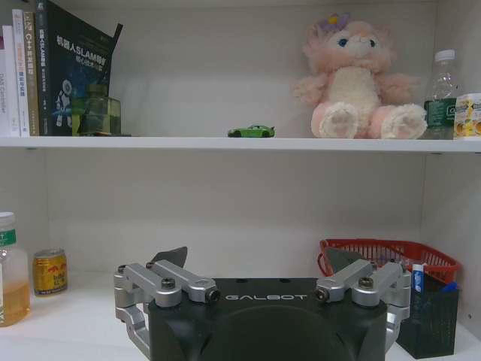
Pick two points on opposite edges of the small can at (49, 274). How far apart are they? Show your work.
Physical size ≈ 9.9 cm
Endpoints: (48, 249), (51, 294)
Size in pixels = √((51 - 48)² + (294 - 249)²) = 45 px
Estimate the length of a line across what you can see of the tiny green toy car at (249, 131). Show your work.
Physical size ≈ 7.8 cm
Endpoints: (229, 131), (274, 131)
Size in pixels = 274 - 229 = 45 px
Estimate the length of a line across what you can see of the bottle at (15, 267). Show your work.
Physical size ≈ 16.8 cm
Endpoints: (15, 232), (15, 323)
Size in pixels = 323 - 232 = 91 px
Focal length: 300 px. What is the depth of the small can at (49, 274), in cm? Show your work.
Distance from the camera = focal length · physical size / size in pixels = 300 · 9.9 / 45 = 66.0 cm
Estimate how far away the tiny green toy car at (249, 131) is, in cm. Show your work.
Distance from the camera = focal length · physical size / size in pixels = 300 · 7.8 / 45 = 52.0 cm
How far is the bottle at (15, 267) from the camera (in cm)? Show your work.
Distance from the camera = focal length · physical size / size in pixels = 300 · 16.8 / 91 = 55.4 cm
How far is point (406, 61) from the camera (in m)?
0.68
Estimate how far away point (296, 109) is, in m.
0.71
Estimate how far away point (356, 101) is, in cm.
55.6
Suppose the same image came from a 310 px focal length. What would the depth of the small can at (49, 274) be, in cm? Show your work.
Distance from the camera = focal length · physical size / size in pixels = 310 · 9.9 / 45 = 68.2 cm
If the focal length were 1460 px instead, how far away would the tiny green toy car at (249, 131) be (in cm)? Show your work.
Distance from the camera = focal length · physical size / size in pixels = 1460 · 7.8 / 45 = 253.1 cm
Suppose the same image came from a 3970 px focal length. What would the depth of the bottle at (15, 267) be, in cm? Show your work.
Distance from the camera = focal length · physical size / size in pixels = 3970 · 16.8 / 91 = 732.9 cm
